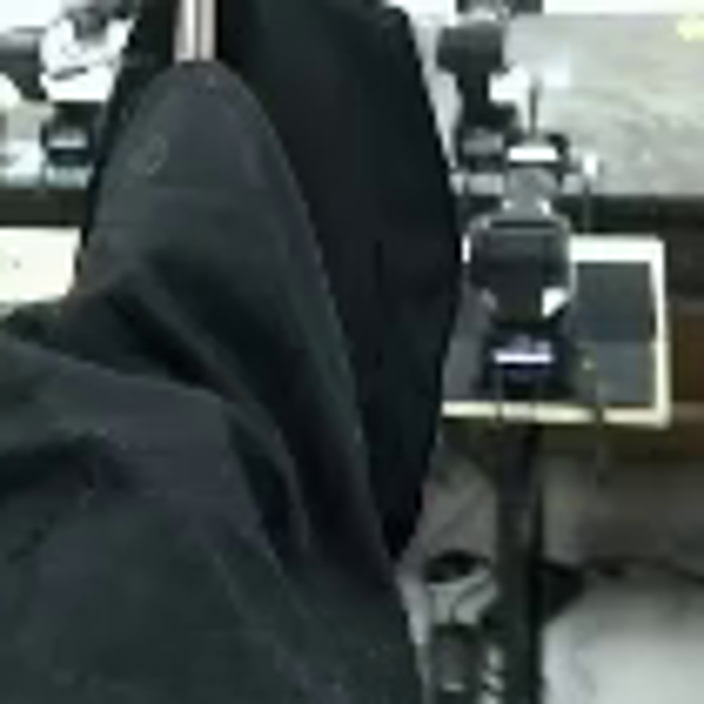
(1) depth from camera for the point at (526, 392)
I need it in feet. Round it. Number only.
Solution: 6
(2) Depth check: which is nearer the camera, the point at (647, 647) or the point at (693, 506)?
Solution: point at (647, 647)
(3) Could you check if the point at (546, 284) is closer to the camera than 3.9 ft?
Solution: nope
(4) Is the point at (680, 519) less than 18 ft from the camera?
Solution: yep
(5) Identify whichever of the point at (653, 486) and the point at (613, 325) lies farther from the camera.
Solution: point at (653, 486)
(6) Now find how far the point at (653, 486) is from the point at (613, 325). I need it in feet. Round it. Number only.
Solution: 6
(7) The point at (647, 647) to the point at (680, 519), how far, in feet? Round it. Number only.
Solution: 2
